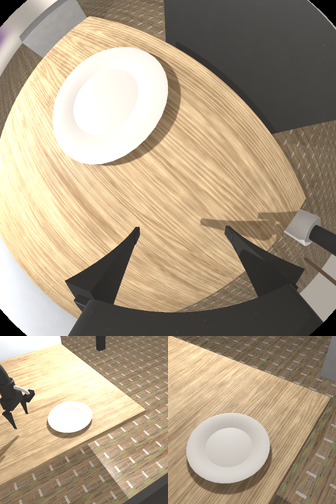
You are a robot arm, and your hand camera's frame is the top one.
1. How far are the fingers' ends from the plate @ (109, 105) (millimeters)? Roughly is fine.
~214 mm
